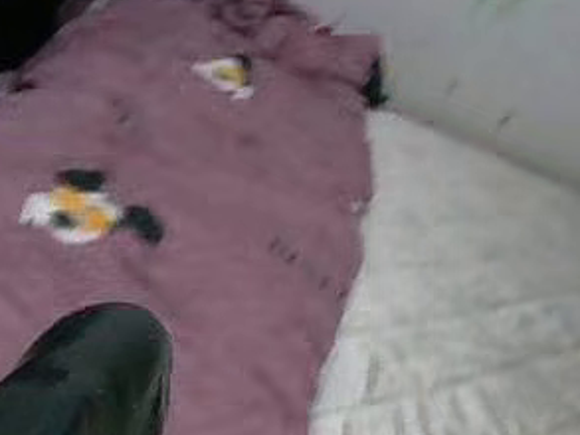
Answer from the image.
The spot at [557, 293] is it farther from camera than the spot at [159, 173]?
yes
Estimate how far from the lens the spot at [367, 190] is.
approx. 1049 mm
Can you measure the spot at [468, 226] to the spot at [159, 173]?
approx. 453 mm
what is distance of the spot at [84, 2] to the camera
approx. 1332 mm
Which one is less deep in the scene, the spot at [482, 184] or the spot at [68, 93]?
the spot at [68, 93]
Depth estimate for the spot at [468, 226], please.
approx. 1120 mm
